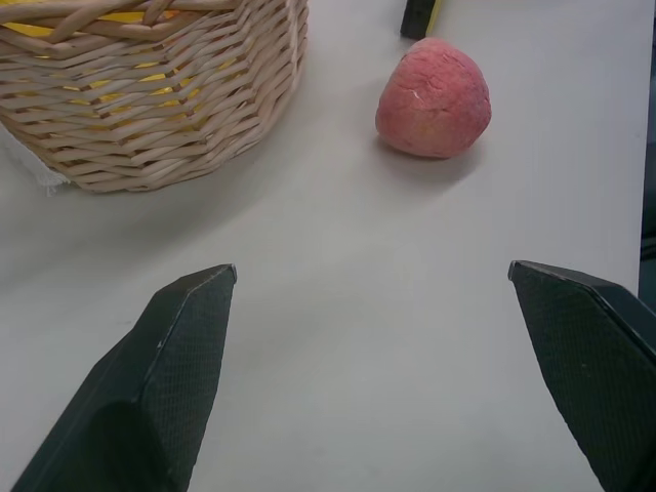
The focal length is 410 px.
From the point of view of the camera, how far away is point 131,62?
16.7 centimetres

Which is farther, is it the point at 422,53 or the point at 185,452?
the point at 422,53

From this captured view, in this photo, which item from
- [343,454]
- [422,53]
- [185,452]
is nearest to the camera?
[185,452]

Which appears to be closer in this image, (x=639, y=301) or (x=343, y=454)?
(x=639, y=301)

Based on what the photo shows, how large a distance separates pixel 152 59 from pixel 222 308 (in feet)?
0.428

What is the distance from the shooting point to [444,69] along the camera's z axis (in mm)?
210

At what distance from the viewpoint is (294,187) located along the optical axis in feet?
0.740

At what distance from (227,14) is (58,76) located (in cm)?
7.4

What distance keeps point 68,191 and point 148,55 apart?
114mm

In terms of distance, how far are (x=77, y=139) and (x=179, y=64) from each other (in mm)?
70

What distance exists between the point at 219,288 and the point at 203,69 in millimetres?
137

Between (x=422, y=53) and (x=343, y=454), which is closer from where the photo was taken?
(x=343, y=454)

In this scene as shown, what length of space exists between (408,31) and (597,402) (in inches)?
10.97

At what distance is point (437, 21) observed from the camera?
28.5 centimetres

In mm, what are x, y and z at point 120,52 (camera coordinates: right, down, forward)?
(-84, -79, 162)

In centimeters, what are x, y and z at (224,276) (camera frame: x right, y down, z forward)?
(-2.4, 0.7, 9.5)

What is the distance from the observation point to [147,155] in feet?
0.694

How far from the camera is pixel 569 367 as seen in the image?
7.7cm

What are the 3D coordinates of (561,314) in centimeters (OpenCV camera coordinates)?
(4.7, 1.3, 8.1)

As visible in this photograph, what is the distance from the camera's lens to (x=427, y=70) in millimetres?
211

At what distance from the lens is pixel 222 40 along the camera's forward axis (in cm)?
18.3

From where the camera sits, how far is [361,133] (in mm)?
239

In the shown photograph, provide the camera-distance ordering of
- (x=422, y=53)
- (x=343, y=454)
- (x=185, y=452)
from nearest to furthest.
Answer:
1. (x=185, y=452)
2. (x=343, y=454)
3. (x=422, y=53)
